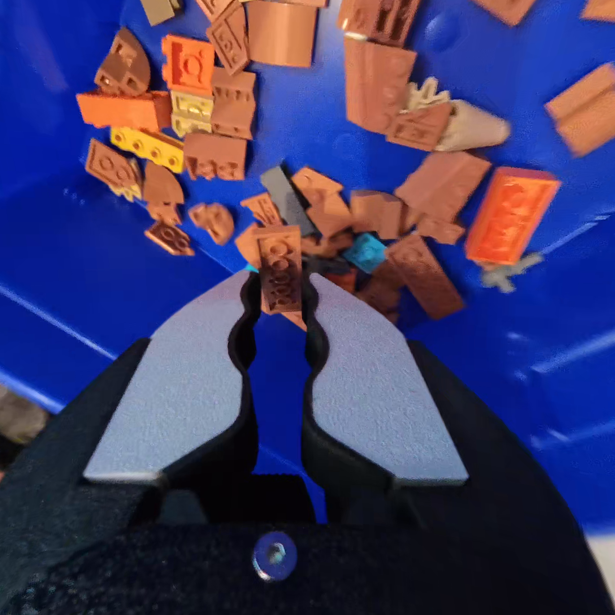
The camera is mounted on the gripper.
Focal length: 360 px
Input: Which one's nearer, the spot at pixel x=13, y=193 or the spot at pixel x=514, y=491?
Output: the spot at pixel x=514, y=491
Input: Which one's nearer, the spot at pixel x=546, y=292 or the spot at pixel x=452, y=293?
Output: the spot at pixel x=546, y=292
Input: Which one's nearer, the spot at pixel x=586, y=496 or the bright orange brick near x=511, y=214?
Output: the spot at pixel x=586, y=496
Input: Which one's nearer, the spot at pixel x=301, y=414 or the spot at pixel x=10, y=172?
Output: the spot at pixel x=10, y=172
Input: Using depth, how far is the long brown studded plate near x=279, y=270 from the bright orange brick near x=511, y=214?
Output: 8.2 centimetres
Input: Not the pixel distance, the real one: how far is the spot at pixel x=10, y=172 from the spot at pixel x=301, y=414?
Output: 15.7 centimetres
